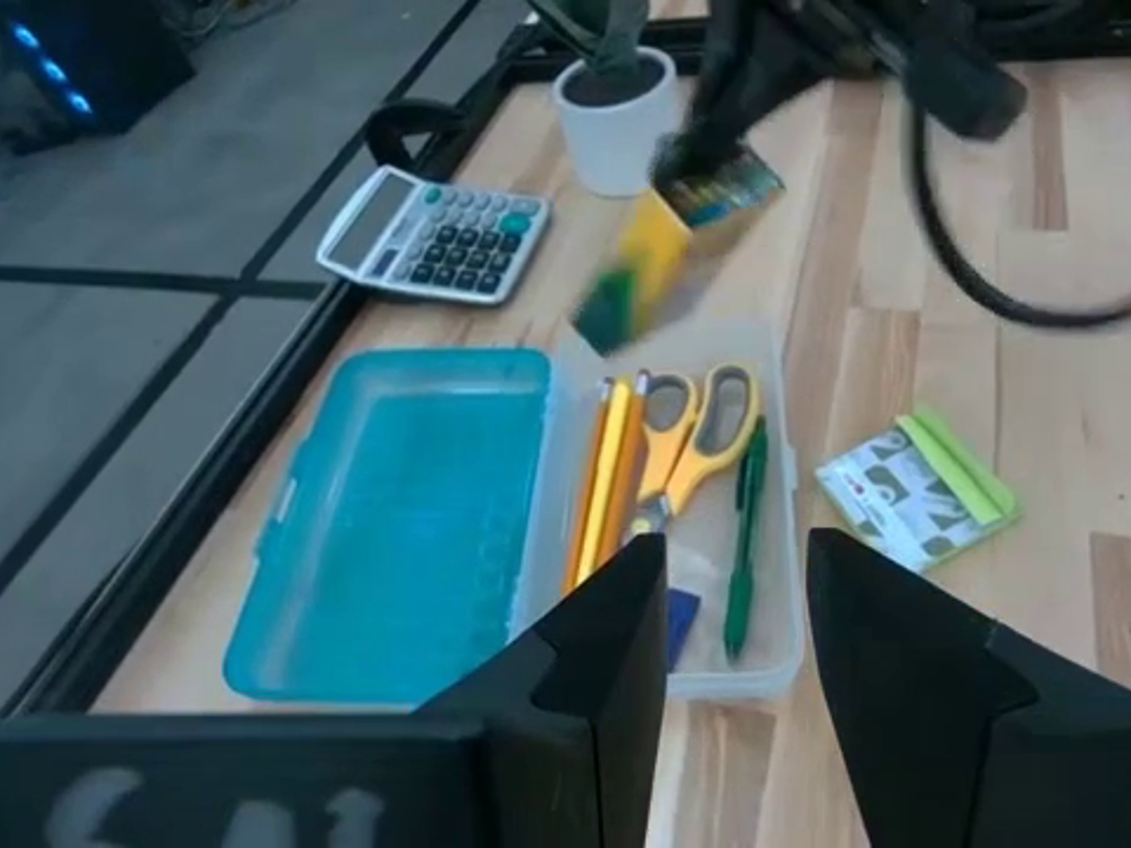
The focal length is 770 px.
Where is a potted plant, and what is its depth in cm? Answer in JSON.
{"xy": [616, 85], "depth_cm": 58.0}
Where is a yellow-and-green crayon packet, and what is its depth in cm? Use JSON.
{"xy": [693, 213], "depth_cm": 31.5}
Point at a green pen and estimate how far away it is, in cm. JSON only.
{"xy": [752, 467], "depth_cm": 41.0}
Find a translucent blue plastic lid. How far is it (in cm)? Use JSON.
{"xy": [389, 542], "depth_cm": 43.8}
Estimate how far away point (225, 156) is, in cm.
291.9
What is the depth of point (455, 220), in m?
0.599
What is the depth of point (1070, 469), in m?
0.393
